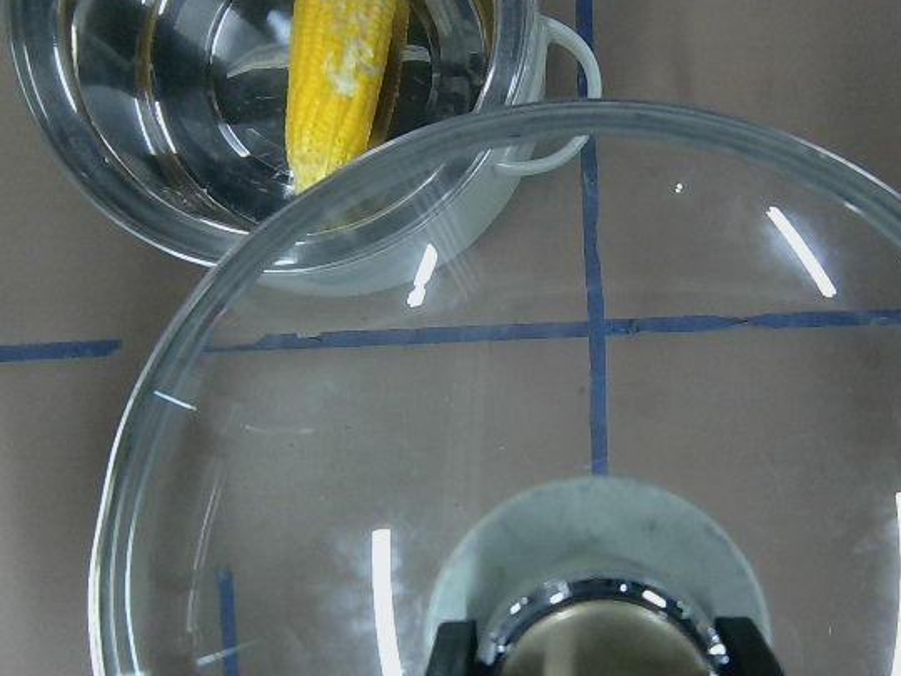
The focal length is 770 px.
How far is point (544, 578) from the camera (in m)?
0.149
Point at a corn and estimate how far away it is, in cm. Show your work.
Position in the image: (342, 19)
Edge pixels: (289, 81), (381, 89)
Size in pixels = √((381 − 289)² + (89 − 81)²) = 92 px
True size ≈ 4.5 cm
Depth = focal length × true size ÷ size in pixels = 770 × 4.5 ÷ 92 = 37.7 cm
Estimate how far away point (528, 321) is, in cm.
48.7
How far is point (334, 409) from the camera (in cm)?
47.3
